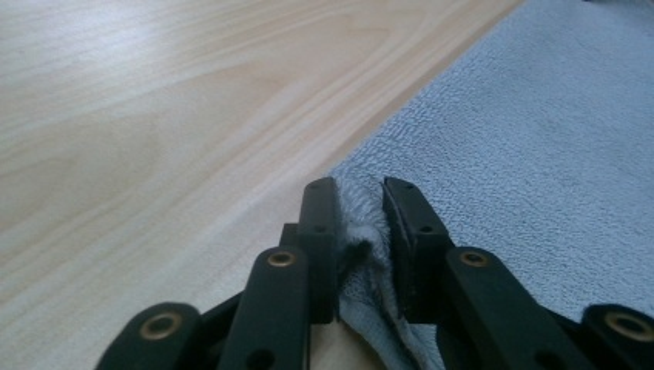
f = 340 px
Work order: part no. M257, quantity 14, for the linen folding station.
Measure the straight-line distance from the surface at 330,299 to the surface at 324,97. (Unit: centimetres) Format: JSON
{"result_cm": 10}
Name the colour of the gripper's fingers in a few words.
Black, or very dark
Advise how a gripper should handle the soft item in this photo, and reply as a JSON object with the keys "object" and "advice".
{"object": "cloth", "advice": "Pinch a fold near the edge firmly enough that it doesn't slip, then lift slowly so the rest can drape freely without snagging."}
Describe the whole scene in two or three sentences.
A black two-fingered gripper is pinching the edge of a light blue, textured cloth. The cloth is spread over the right side of a pale surface with a wood grain pattern, and the left side of the surface is bare.
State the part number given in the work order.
The part number in the work order is M257.
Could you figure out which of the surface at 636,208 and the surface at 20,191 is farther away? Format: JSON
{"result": "surface at 636,208"}
